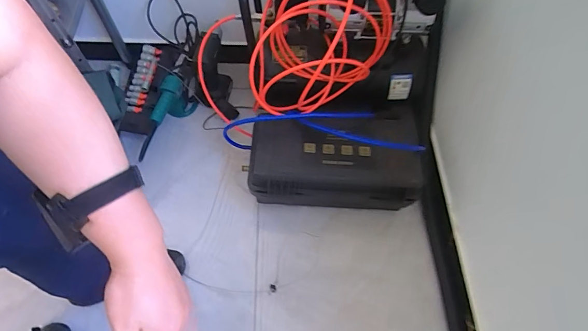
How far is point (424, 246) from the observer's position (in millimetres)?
950

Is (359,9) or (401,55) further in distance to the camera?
(401,55)

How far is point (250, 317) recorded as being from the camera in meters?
0.845

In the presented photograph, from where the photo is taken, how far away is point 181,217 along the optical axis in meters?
0.942

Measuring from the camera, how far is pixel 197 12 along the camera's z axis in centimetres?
101.4

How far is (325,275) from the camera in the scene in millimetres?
900

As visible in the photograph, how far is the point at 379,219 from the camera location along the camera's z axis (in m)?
0.971

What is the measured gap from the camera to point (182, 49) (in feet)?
3.387

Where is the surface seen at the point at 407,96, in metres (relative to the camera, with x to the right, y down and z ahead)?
(0.319, -0.193, 1.023)

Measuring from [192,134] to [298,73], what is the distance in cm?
37.7

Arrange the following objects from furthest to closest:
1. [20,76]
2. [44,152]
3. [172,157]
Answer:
[172,157], [44,152], [20,76]

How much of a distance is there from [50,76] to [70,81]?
0.017 metres

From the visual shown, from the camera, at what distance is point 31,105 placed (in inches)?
10.43

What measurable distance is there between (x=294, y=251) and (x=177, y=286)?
0.579 meters

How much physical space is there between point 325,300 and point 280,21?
0.646 m

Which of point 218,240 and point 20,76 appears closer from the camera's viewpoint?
point 20,76

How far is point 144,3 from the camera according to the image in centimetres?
101.9

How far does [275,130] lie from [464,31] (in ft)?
2.297

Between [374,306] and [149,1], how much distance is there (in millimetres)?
993

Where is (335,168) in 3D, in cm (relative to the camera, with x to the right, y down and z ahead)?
(9.6, 0.7, 85.1)

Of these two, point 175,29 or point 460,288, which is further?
point 175,29

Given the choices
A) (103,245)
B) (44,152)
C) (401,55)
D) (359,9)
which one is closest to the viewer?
(44,152)

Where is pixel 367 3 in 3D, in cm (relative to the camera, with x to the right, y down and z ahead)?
(15.5, -34.1, 76.6)
